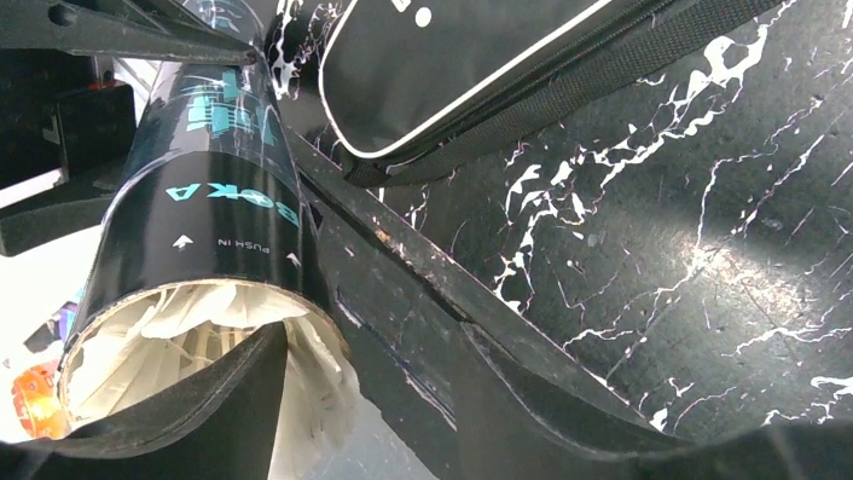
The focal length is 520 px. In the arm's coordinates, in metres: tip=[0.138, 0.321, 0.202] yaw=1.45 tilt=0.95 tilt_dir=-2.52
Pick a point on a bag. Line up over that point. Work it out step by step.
Bag: at (473, 53)
Spot straight below the gripper: (367, 335)
Offset right in the picture ≈ -0.076 m (measured parallel to the ground, though from here the point appears right of the landing spot)
Offset up in the picture ≈ 0.106 m
Picture right, in the arm's axes = (cos(yaw), sin(yaw)) = (cos(1.45), sin(1.45)) = (0.121, 0.993)
Picture up, in the arm's axes = (-sin(yaw), cos(yaw)) = (-0.993, 0.121)
Move = offset right × picture right + offset up × picture up = -0.076 × (0.121, 0.993) + 0.106 × (-0.993, 0.121) = (-0.114, -0.063) m
Goal = tip + move = (0.138, 0.321) + (-0.114, -0.063) = (0.024, 0.258) m
Distance to move = √((-0.114)² + (-0.063)²) = 0.130 m
Lined up before the move (within 0.02 m)? 0.130 ≥ 0.02, so no
